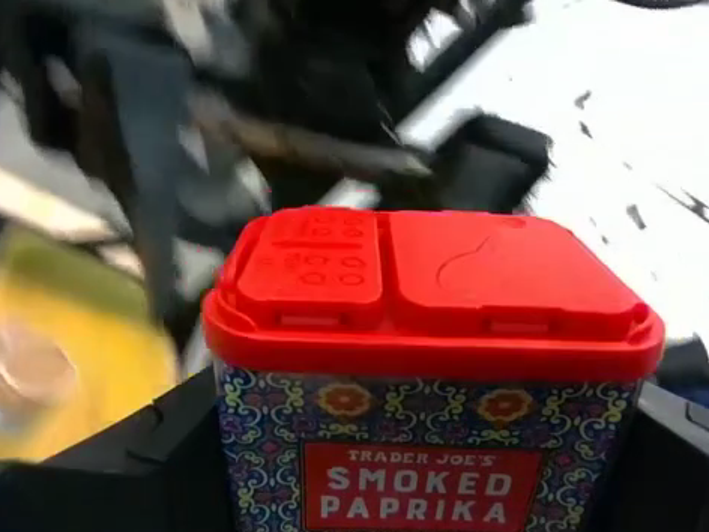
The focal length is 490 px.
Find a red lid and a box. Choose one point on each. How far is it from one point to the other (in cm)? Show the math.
Red lid: pixel (451, 295), depth ≈ 6.6 cm
Box: pixel (434, 343), depth ≈ 6.4 cm
Difference in the image plane ≈ 0.7 cm
Depth difference = 6.6 - 6.4 = 0.2 cm
Straight-line distance = √(difference in the image plane² + depth difference²) = √(0.7² + 0.2²) = 0.7 cm
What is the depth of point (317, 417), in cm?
6.9
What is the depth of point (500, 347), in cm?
6.3
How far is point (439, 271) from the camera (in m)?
0.072
